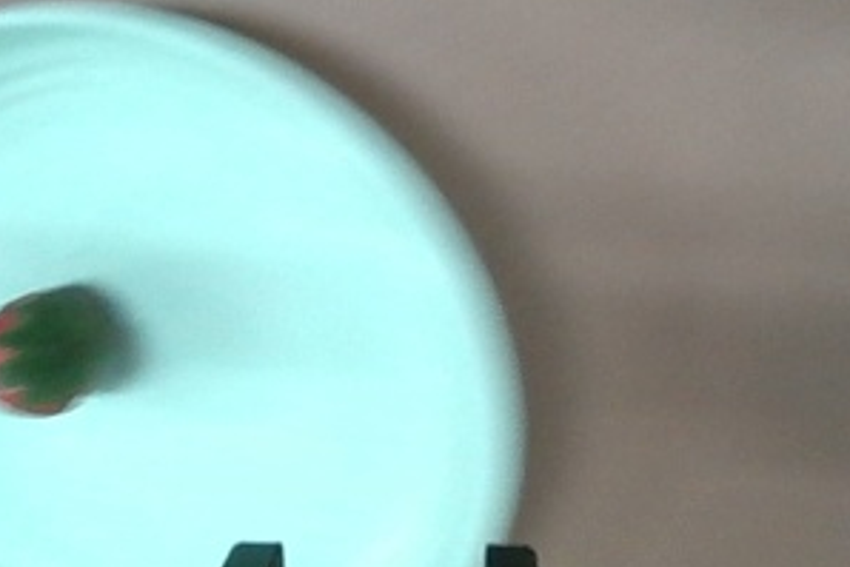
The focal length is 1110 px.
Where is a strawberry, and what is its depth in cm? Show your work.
Location: (49, 346)
Edges: (13, 303), (83, 392)
Apparent size = √((83 − 13)² + (392 − 303)²) = 113 px
Real size ≈ 2.8 cm
Distance from the camera = focal length × real size / apparent size = 1110 × 2.8 / 113 = 27.5 cm
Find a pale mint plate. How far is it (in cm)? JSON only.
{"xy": [315, 403], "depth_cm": 28.3}
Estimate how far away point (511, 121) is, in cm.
25.8
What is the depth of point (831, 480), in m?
0.27
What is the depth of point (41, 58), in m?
0.26
